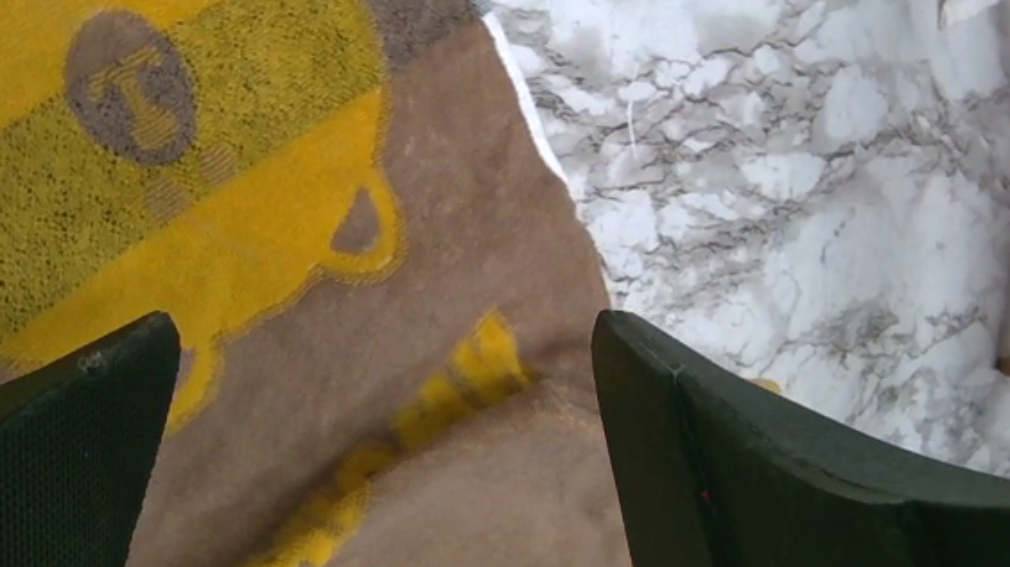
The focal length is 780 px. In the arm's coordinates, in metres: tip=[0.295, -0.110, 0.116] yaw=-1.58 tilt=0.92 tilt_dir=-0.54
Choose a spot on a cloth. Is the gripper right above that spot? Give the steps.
Cloth: at (83, 81)
Spot straight below the gripper: (201, 258)
Offset right in the image ≈ -0.031 m
Offset up in the image ≈ 0.051 m
Image right, in the arm's axes = (cos(yaw), sin(yaw)) = (cos(-1.58), sin(-1.58)) = (-0.009, -1.000)
Image up, in the arm's axes = (-sin(yaw), cos(yaw)) = (1.000, -0.009)
Move = offset right * image right + offset up * image up = -0.031 * (-0.009, -1.000) + 0.051 * (1.000, -0.009) = (0.051, 0.031) m
New position = tip + move = (0.295, -0.110) + (0.051, 0.031) = (0.346, -0.079) m
Distance to move = sqrt(0.051^2 + 0.031^2) = 0.060 m
Lined up (within 0.02 m)? 0.060 >= 0.02, so no
